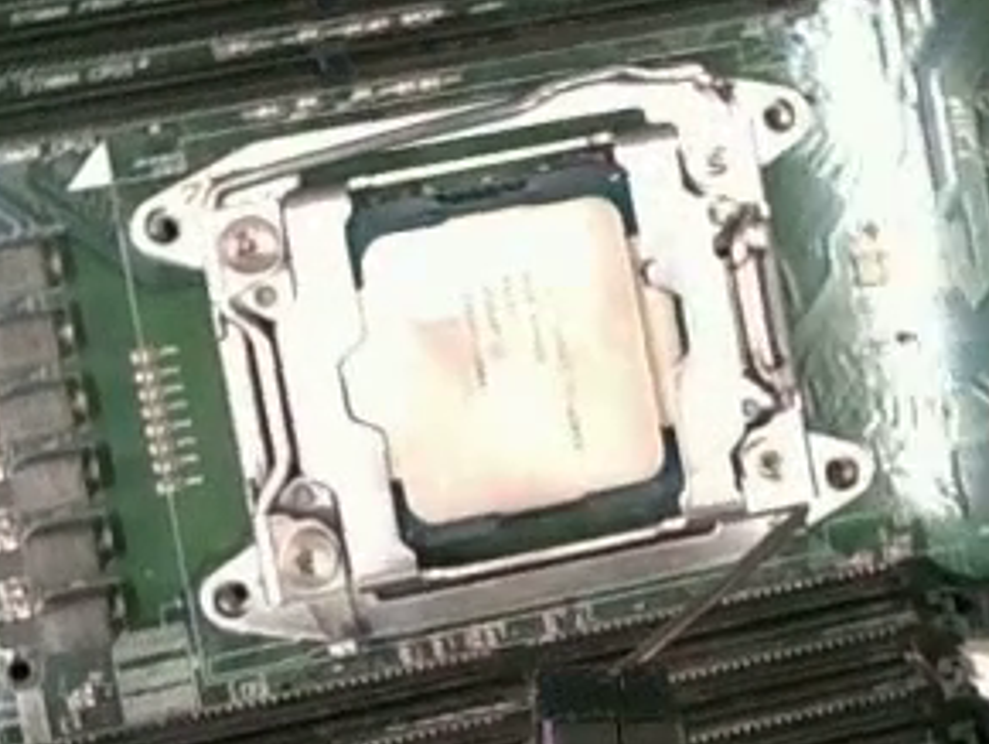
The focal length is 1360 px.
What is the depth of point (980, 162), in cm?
21.3
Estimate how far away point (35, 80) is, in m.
0.197
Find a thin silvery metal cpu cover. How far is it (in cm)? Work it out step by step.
Pixel: (267, 349)
Opposite edges: (231, 407), (780, 298)
Size in the image = √((780 − 231)² + (407 − 298)²) = 560 px
Physical size ≈ 8.3 cm
Distance from the camera = focal length × physical size ÷ size in the image = 1360 × 8.3 ÷ 560 = 20.2 cm
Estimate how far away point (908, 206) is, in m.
0.211
